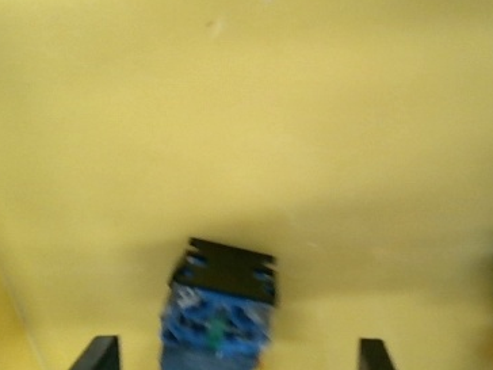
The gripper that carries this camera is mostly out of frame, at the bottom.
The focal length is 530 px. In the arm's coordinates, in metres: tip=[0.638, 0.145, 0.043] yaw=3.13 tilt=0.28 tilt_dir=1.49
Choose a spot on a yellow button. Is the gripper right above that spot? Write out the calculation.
Yellow button: at (217, 335)
Where the gripper would land: (246, 336)
Offset right in the picture ≈ -0.009 m
Offset up in the picture ≈ 0.001 m
Picture right, in the arm's axes = (cos(yaw), sin(yaw)) = (cos(3.13), sin(3.13)) = (-1.000, 0.012)
Picture up, in the arm's axes = (-sin(yaw), cos(yaw)) = (-0.012, -1.000)
Move = offset right × picture right + offset up × picture up = -0.009 × (-1.000, 0.012) + 0.001 × (-0.012, -1.000) = (0.009, -0.001) m
New position = tip + move = (0.638, 0.145) + (0.009, -0.001) = (0.647, 0.144) m
Distance to move = √(0.009² + (-0.001)²) = 0.009 m
Lined up (within 0.02 m)? 0.009 < 0.02, so yes
